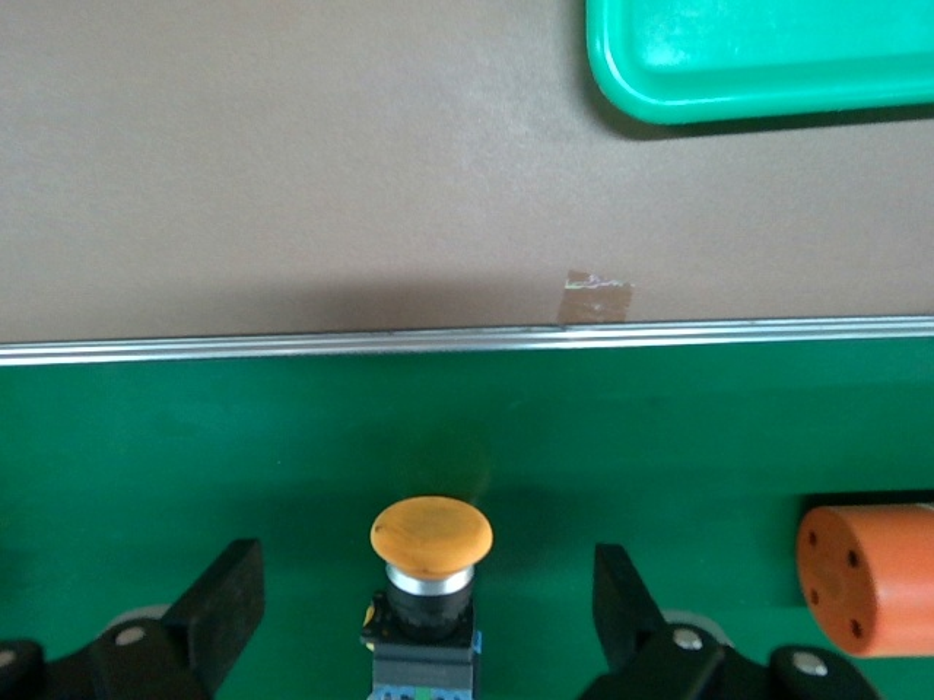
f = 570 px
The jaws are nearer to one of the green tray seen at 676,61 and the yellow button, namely the yellow button.
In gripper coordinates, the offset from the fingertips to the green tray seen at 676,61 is 9.2 cm right, 16.6 cm up and 7.5 cm forward.
